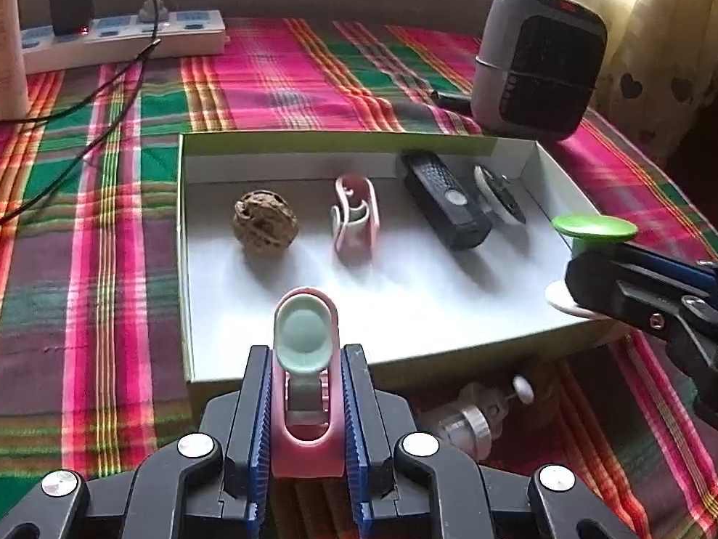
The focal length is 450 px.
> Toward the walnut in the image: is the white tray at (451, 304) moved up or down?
up
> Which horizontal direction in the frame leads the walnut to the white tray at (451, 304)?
right
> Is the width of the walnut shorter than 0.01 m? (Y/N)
N
